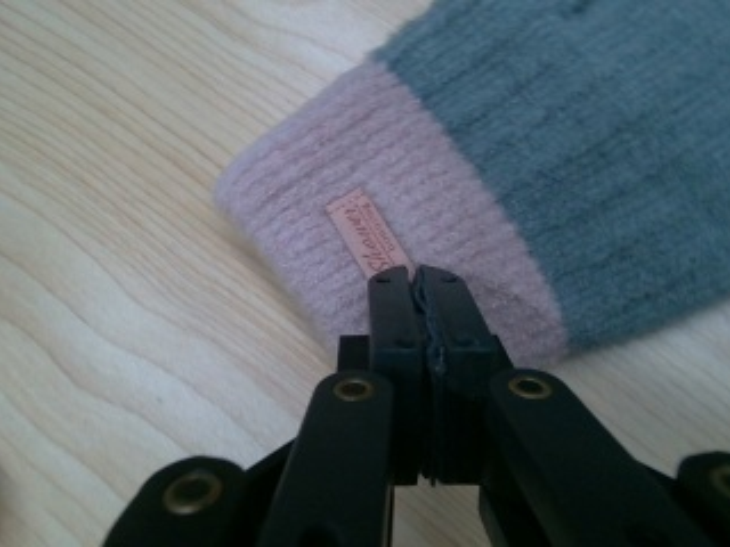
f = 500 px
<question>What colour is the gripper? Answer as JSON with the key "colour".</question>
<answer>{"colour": "black"}</answer>
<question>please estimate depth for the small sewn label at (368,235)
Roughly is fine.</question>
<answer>11cm</answer>
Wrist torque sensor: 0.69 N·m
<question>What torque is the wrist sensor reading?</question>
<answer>The wrist torque sensor reads 0.69 N·m.</answer>
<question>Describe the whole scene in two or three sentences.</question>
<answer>A ribbed knitted item with a pale purple band and a blue-green main part lies on a light surface with a wood-grain pattern. A small pink label with dark lettering is attached to the band. The black jaws of a gripper reach in from the bottom of the picture, with their tips together over the edge of the knitted item.</answer>
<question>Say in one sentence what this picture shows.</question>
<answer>A gripper is positioned over a two-tone knitted item lying on a light wood-grain surface.</answer>
